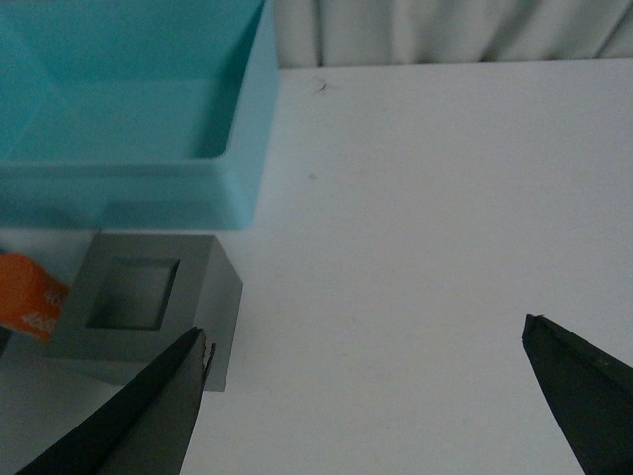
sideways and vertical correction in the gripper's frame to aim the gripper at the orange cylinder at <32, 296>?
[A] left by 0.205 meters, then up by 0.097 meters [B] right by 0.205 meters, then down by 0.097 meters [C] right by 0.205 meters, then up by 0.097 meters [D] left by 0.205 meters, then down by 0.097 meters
[D] left by 0.205 meters, then down by 0.097 meters
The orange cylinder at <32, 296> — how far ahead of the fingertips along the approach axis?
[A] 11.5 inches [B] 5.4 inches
[B] 5.4 inches
